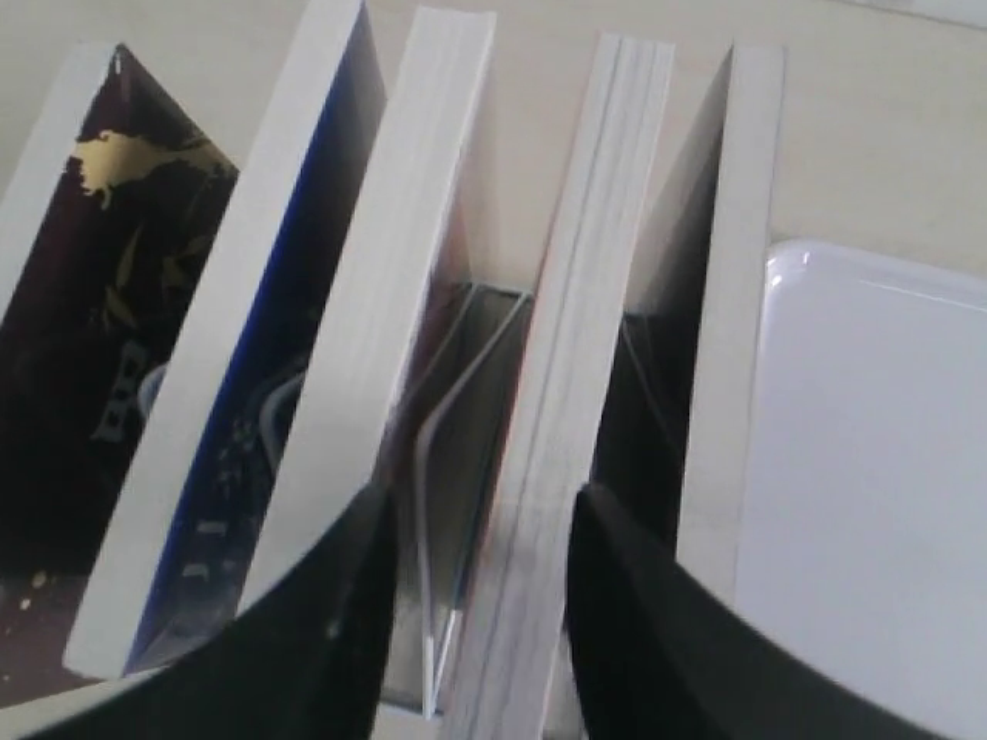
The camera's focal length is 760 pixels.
### Compute the distance from the fingertips to the books seen at column 594, row 309. Report lengths in inches.
approximately 1.8in

